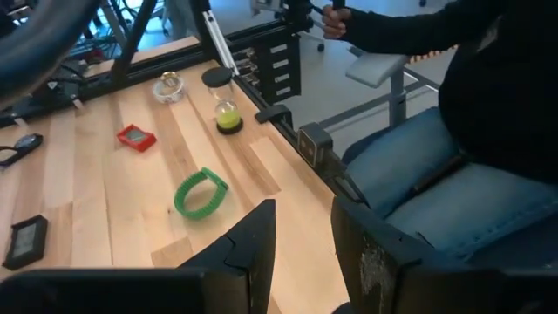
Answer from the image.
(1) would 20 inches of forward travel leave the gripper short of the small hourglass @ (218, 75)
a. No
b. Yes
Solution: a
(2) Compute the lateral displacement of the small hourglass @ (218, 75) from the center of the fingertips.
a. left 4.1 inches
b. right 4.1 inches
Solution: a
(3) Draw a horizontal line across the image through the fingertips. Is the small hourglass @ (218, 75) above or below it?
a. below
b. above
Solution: b
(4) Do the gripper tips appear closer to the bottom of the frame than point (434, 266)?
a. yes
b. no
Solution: b
